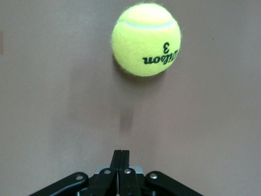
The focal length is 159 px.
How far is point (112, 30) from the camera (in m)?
0.176
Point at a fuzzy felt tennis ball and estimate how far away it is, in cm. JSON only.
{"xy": [146, 39], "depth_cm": 13.6}
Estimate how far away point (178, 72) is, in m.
0.197
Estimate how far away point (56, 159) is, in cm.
17.8
